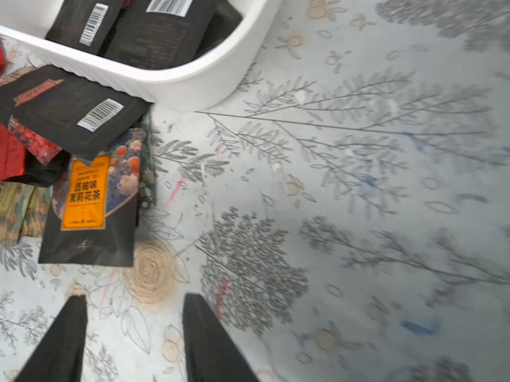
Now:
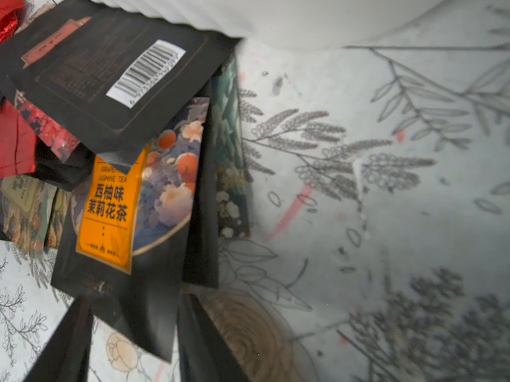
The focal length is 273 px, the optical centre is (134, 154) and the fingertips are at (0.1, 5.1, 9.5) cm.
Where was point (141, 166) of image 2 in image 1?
[107, 166]
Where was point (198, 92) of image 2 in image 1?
[131, 126]
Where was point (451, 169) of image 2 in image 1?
[234, 165]
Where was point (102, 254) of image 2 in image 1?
[83, 224]
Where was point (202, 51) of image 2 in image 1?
[133, 106]
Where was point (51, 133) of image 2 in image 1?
[37, 147]
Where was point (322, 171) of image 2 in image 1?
[188, 169]
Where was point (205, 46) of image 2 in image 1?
[134, 104]
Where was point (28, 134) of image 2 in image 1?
[17, 150]
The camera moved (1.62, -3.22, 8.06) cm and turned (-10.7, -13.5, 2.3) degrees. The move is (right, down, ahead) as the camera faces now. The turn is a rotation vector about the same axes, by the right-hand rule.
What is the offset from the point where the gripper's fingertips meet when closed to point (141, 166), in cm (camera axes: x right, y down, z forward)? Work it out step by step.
Match in image 1: (107, 166)
Lens distortion: small
Corrected for the turn = (107, 166) rotated by (10.7, 13.5, -2.3) degrees = (171, 114)
Disparity in y = 114 − 166 = -52 px
Pixels from centre = 114 − 154 = -40 px
Depth = (focal length × move down − pixels from centre × move ahead) / disparity = (273 × (-3.22) − (-40) × 8.06) / (-52) = (-879.06 − (-322.4)) / (-52) = -556.66 / (-52) = 10.7 cm
Right of the camera = (x − centre x) × depth / focal length = (141 − 134) × 10.7 / 273 = 0.3 cm
Down from the camera = (y − centre y) × depth / focal length = (166 − 154) × 10.7 / 273 = 0.5 cm
Offset = (right, down, depth) − fingertips = (0.3, 0.5, 10.7) − (0.1, 5.1, 9.5) = (0.2, -4.6, 1.2) cm
Would closing now pinch that exact spot? no
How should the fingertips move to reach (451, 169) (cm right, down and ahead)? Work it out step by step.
Match in image 1: (234, 165)
Lens distortion: small
Corrected for the turn = (234, 165) rotated by (10.7, 13.5, -2.3) degrees = (317, 106)
Disparity in x = 317 − 451 = -134 px
Pixels from centre = 317 − 134 = 183 px
Depth = (focal length × move right − pixels from centre × move ahead) / disparity = (273 × 1.62 − 183 × 8.06) / (-134) = (442.26 − 1474.98) / (-134) = -1032.72 / (-134) = 7.7 cm
Right of the camera = (x − centre x) × depth / focal length = (451 − 134) × 7.7 / 273 = 8.9 cm
Down from the camera = (y − centre y) × depth / focal length = (169 − 154) × 7.7 / 273 = 0.4 cm
Offset = (right, down, depth) − fingertips = (8.9, 0.4, 7.7) − (0.1, 5.1, 9.5) = (8.8, -4.7, -1.8) cm
Would closing now pinch that exact spot? no
